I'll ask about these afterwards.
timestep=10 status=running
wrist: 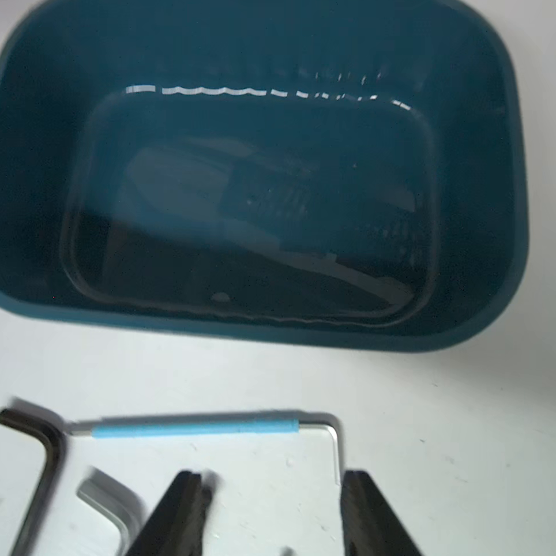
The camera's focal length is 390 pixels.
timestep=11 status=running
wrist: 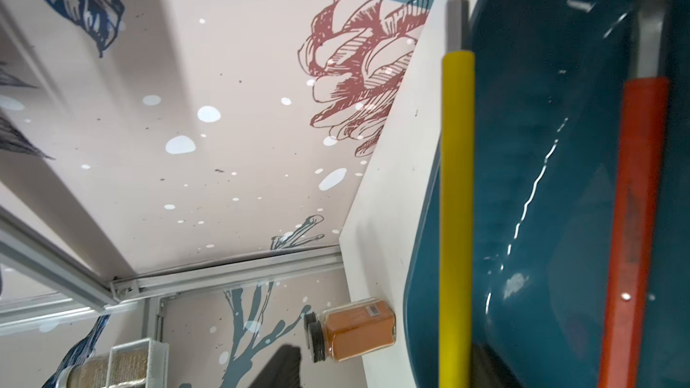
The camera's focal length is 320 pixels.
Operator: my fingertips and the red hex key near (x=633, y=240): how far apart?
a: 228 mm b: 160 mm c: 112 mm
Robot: c
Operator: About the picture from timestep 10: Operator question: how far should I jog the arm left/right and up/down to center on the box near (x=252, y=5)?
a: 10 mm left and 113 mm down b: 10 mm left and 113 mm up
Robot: b
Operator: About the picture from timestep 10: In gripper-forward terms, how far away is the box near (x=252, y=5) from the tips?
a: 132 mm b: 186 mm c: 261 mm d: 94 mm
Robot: b
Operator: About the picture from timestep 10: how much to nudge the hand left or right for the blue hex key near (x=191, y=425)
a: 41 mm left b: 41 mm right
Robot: a
